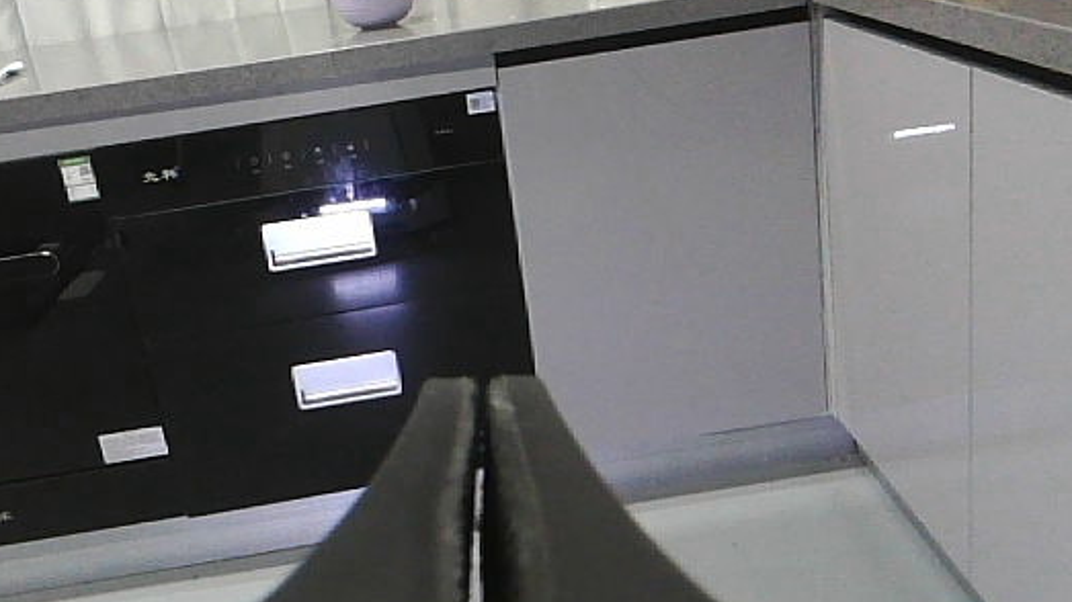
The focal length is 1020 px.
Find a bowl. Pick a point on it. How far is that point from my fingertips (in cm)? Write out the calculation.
Where the fingertips would meet: pixel (485, 453), depth ≈ 12.0 cm
Bowl: pixel (374, 1), depth ≈ 151.1 cm
Forward = object depth - fingertip depth = 151.1 - 12.0 = 139.1 cm
Right of the fingertips ≈ -16.4 cm
Down from the fingertips ≈ -32.3 cm
Total distance = sqrt(forward^2 + right^2 + down^2) = sqrt(139.1^2 + (-16.4)^2 + (-32.3)^2) = 143.7 cm
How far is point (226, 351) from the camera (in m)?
1.56
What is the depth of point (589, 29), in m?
1.43
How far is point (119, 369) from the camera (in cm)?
155.8
